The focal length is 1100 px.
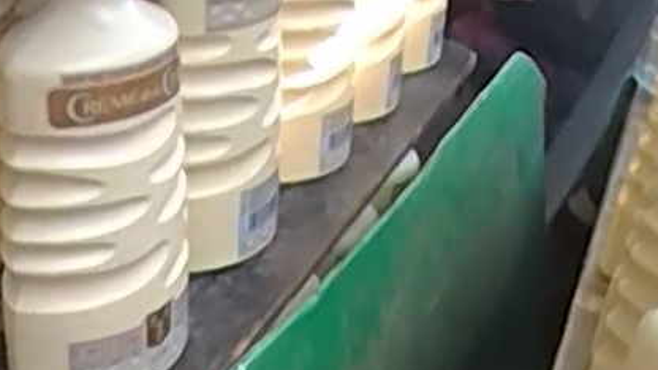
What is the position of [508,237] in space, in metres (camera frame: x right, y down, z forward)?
(0.140, 0.041, 0.860)

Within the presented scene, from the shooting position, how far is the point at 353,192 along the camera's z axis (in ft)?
2.279

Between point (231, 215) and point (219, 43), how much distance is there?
0.103 m

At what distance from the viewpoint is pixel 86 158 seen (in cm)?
45.3

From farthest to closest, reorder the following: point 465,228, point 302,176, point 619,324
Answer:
point 465,228 → point 302,176 → point 619,324

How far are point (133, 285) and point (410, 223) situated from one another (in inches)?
11.57

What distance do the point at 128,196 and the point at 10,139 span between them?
0.181ft

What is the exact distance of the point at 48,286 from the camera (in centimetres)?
47.1

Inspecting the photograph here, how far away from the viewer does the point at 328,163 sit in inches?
27.63

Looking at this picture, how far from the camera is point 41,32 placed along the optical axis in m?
0.433

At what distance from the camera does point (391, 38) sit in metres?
0.740

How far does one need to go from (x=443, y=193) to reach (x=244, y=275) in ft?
0.634

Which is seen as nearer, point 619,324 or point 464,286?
point 619,324

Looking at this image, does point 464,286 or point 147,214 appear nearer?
point 147,214

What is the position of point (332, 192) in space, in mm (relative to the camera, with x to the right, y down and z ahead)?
(2, 4, 693)

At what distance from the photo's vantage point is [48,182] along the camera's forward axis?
44.9 centimetres

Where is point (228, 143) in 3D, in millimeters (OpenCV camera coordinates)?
(-52, -22, 567)

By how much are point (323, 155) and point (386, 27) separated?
0.335 ft

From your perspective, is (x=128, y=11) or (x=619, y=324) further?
(x=619, y=324)

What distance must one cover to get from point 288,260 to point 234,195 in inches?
2.82

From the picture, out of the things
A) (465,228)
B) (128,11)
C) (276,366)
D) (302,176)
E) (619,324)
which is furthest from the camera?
(465,228)

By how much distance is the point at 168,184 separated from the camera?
0.492 m

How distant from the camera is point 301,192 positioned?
68.2 cm
